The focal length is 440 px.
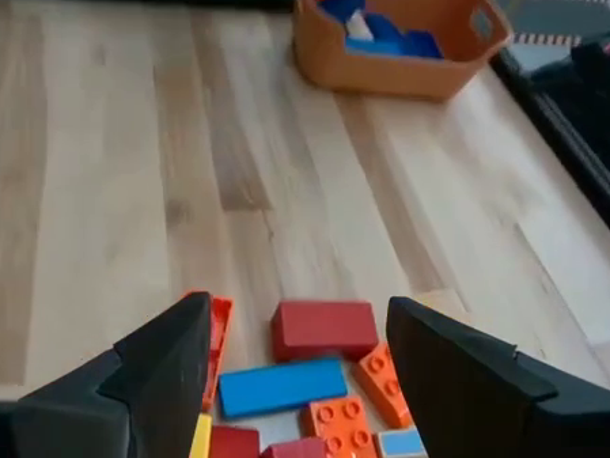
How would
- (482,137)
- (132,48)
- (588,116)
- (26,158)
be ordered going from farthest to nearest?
(588,116), (482,137), (132,48), (26,158)

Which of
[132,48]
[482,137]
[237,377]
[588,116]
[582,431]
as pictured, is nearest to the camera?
[582,431]

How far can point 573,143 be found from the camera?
1.578 feet

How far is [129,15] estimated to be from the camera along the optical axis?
1.504ft

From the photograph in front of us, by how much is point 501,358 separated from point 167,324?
59 mm

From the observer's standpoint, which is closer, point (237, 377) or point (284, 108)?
point (237, 377)

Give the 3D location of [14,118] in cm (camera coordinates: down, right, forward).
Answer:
(-9.0, -23.8, 34.0)

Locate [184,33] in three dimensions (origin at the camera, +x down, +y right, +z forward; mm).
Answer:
(-208, -129, 463)

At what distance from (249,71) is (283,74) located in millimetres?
36

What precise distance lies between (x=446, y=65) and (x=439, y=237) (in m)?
0.178

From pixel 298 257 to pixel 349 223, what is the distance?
58 millimetres

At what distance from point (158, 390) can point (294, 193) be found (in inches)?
12.14

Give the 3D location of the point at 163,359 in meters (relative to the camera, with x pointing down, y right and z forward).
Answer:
(0.021, -0.023, 0.068)

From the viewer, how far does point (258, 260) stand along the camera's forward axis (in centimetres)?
32.1

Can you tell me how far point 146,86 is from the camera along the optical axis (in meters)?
0.401

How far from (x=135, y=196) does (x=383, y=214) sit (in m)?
0.201

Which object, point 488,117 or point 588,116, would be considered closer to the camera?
point 488,117

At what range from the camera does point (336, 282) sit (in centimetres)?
32.7

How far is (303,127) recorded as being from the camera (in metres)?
0.418

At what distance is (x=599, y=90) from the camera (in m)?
1.850

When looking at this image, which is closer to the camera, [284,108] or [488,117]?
[284,108]

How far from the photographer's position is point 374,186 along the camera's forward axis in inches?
15.52

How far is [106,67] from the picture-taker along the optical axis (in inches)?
15.84
